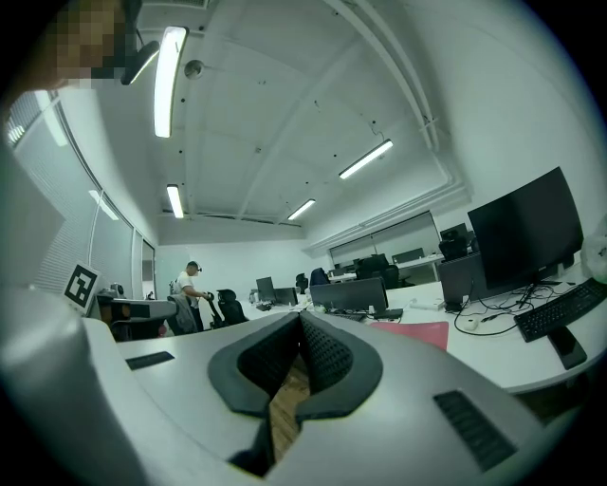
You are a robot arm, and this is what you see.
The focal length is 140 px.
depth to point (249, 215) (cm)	460.5
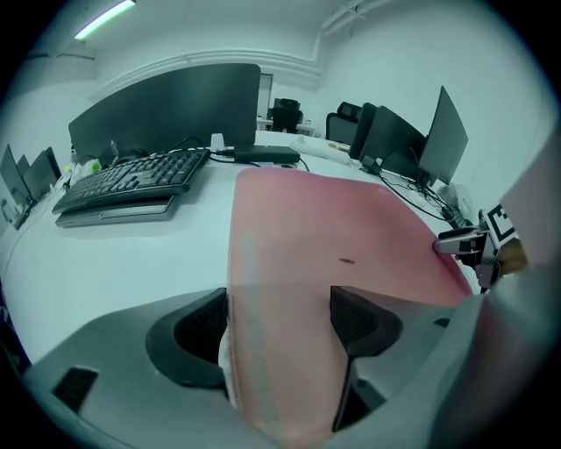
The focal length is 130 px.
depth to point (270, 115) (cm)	235.4
